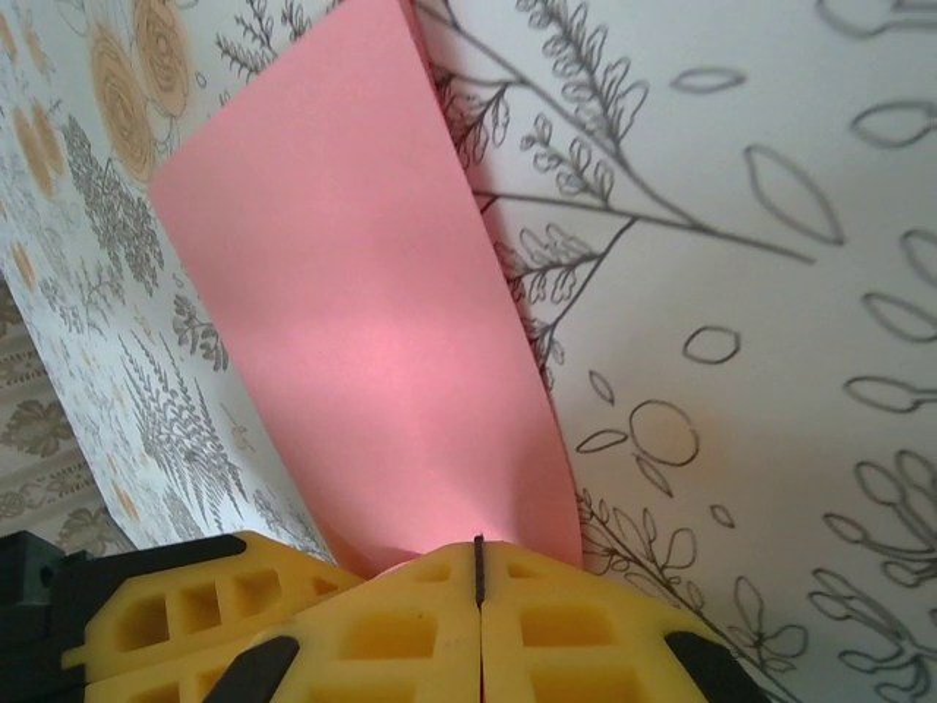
Distance from the end of the fingers to the paper at pixel [365, 292], please. I need it in centimeters.

5.1

